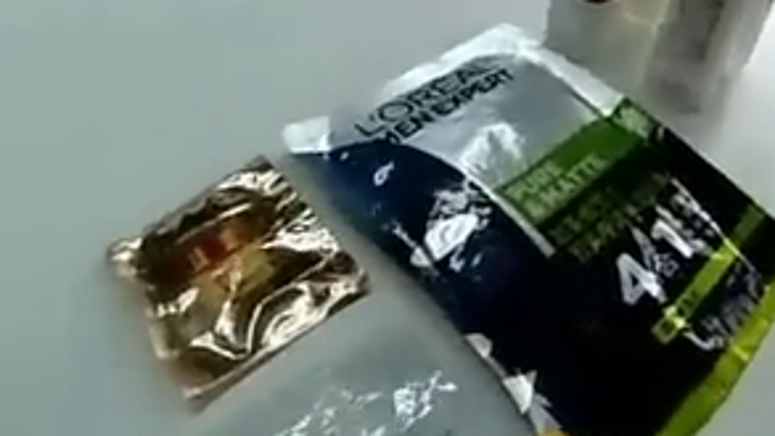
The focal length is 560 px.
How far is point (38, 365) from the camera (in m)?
0.14
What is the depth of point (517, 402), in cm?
13.5
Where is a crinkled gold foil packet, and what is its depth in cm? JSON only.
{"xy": [239, 273], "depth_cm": 16.4}
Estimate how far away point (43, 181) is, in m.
0.19
